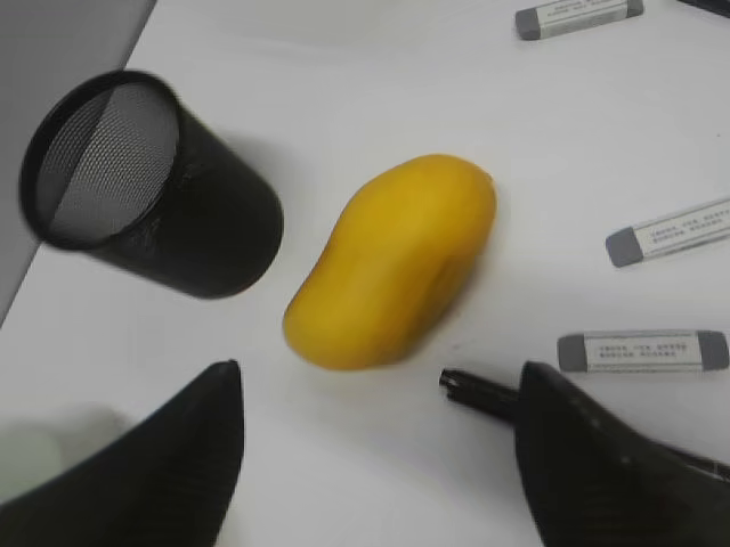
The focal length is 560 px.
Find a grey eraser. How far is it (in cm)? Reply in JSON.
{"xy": [622, 245], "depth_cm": 24.9}
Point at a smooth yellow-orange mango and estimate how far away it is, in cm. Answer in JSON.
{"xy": [406, 242], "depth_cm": 23.3}
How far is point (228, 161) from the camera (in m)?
0.271
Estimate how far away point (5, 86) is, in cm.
33.4
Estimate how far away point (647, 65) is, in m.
0.277
